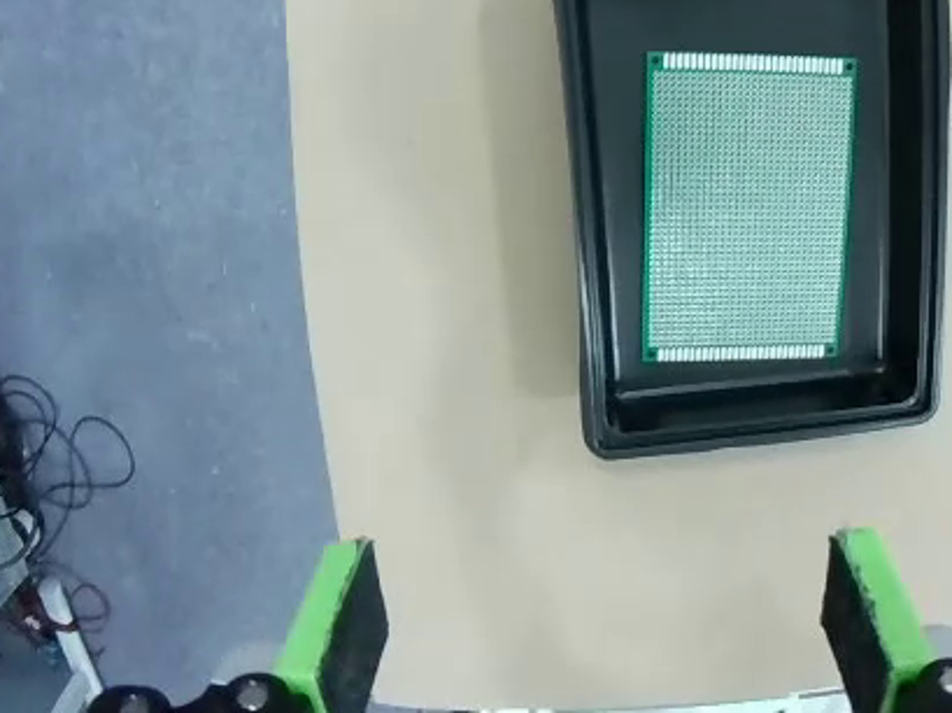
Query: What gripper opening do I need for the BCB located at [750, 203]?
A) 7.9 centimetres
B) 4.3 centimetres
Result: A
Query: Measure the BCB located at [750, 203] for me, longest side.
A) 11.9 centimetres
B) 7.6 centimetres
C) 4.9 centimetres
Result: A
